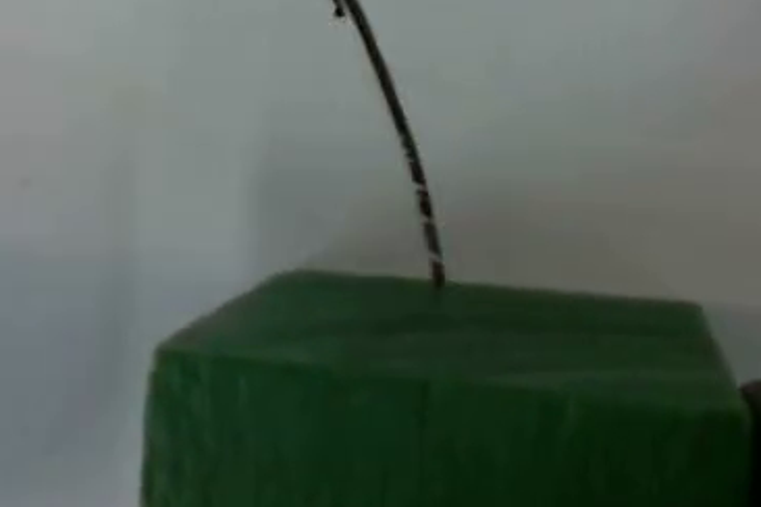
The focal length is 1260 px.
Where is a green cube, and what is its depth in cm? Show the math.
Position in the image: (362, 437)
Opposite edges: (146, 433), (749, 433)
Apparent span = 749 - 146 = 603 px
Actual span ≈ 5.2 cm
Distance from the camera = focal length * actual span / apparent span = 1260 * 5.2 / 603 = 10.9 cm
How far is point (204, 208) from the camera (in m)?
0.164
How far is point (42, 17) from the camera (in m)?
0.169
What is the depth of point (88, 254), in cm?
16.8
